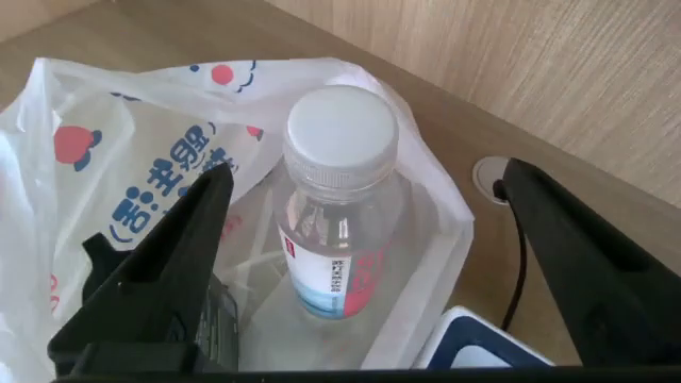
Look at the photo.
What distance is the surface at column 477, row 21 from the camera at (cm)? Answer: 32.6
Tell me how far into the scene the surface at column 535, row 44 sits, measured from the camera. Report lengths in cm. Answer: 30.1
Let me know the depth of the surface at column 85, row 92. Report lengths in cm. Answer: 21.0
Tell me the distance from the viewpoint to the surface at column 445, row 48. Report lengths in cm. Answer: 36.6
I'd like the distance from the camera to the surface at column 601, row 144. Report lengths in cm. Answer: 31.6
